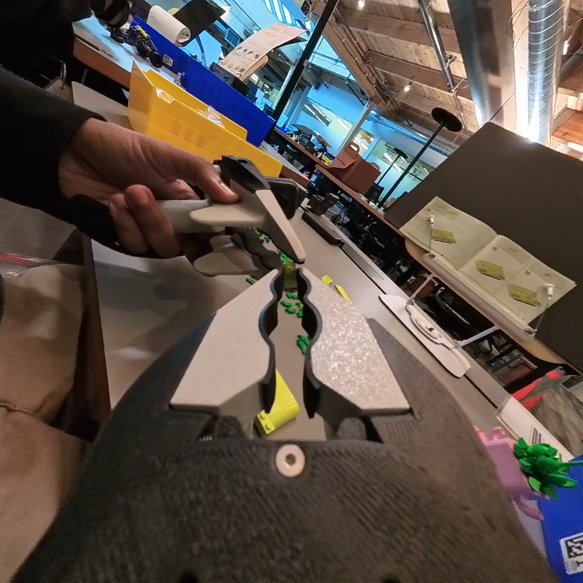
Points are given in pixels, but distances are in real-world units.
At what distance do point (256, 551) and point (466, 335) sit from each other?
95.09 inches

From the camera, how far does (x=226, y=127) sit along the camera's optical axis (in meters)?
0.647

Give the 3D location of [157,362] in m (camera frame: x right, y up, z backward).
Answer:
(-0.042, -0.022, -0.076)

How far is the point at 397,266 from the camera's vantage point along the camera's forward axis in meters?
3.691

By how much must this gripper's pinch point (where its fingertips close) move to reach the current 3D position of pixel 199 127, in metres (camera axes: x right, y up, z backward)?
(-0.167, 0.283, -0.292)

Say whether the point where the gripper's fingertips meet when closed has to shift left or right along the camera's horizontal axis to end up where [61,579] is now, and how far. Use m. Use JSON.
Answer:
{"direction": "left", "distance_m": 0.035}

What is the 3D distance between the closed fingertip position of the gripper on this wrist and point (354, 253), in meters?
0.660

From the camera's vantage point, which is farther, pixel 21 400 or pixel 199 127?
pixel 199 127

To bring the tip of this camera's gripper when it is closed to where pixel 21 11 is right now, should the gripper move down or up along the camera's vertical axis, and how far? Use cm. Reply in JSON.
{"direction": "up", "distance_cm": 55.9}

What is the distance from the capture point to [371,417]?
62 mm

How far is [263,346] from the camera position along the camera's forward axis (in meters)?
0.082

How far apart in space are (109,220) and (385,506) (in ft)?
0.695

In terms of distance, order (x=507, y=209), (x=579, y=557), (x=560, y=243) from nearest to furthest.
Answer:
(x=579, y=557) < (x=560, y=243) < (x=507, y=209)

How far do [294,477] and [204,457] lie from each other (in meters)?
0.019

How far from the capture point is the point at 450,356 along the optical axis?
530 millimetres

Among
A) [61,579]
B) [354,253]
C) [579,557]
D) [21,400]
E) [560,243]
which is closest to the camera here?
[61,579]

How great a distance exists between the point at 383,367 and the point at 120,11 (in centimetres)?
112.1

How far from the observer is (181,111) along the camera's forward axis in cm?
41.5

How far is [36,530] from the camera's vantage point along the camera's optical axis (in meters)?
0.115

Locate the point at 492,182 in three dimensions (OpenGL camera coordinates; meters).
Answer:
(0.394, 0.213, -0.478)

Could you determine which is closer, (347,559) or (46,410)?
(347,559)

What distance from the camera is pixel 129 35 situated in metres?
0.873

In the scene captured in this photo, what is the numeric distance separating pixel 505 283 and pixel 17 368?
0.615 metres

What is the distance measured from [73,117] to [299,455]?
0.785ft

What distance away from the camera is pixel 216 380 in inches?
2.77

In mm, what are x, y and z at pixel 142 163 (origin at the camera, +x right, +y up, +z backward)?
(-108, 93, -177)

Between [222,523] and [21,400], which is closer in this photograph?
[222,523]
